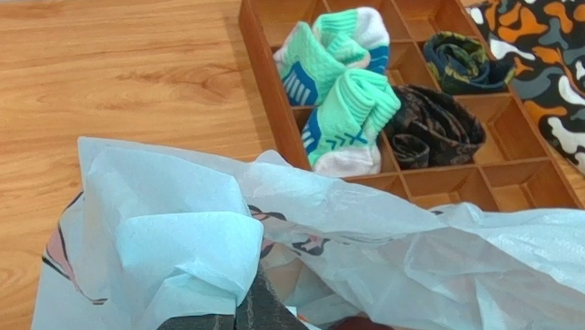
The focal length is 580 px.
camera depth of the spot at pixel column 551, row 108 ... 66.9 cm
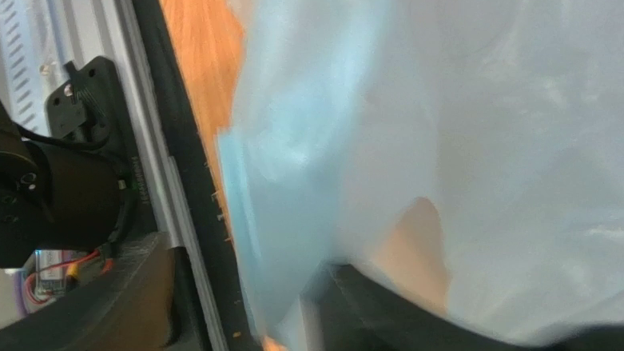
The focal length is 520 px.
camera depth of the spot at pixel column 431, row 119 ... 24.1 cm
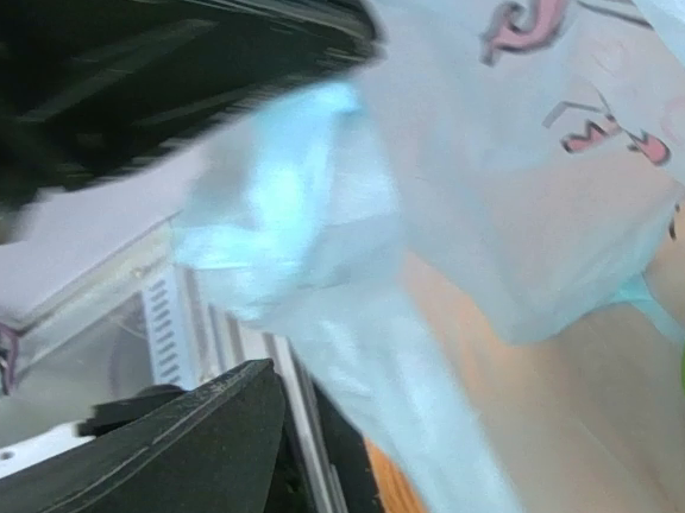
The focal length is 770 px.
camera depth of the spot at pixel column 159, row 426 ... 11.4 cm
